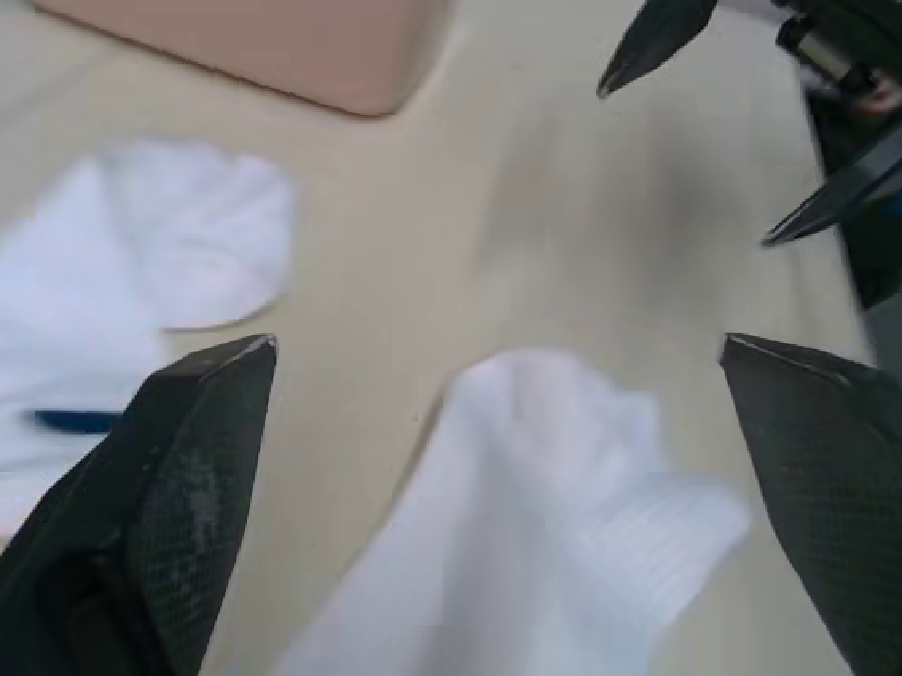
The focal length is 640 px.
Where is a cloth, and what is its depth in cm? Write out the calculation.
Location: (544, 544)
Edge pixels: (402, 497), (647, 650)
Span in pixels = sqrt((647 - 402)**2 + (650 - 497)**2) = 289 px
True span ~ 7.6 cm
Distance = focal length * true span / span in pixels = 640 * 7.6 / 289 = 16.8 cm
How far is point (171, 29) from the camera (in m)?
0.297
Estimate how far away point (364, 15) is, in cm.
27.5
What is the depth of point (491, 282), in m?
0.253
